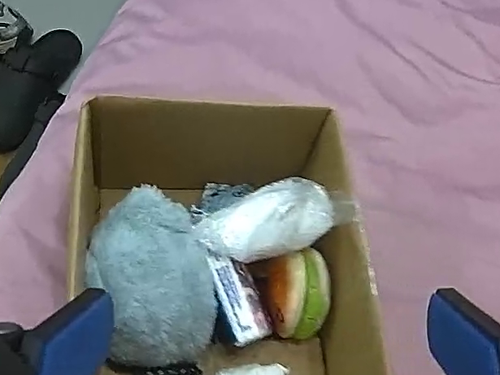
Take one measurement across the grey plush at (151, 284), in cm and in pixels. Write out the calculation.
Real size ≈ 9.6 cm
Endpoints: (125, 197), (175, 363)
Size in the image = √((175 − 125)² + (363 − 197)²) = 173 px
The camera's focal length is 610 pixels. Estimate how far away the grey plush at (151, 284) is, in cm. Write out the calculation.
Depth = focal length × real size / size in the image = 610 × 9.6 / 173 = 33.8 cm
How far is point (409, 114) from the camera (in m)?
0.522
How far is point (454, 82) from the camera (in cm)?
55.6
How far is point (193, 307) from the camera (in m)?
0.318
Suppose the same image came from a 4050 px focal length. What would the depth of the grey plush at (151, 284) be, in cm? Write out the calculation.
Depth = focal length × real size / size in the image = 4050 × 9.6 / 173 = 224.7 cm
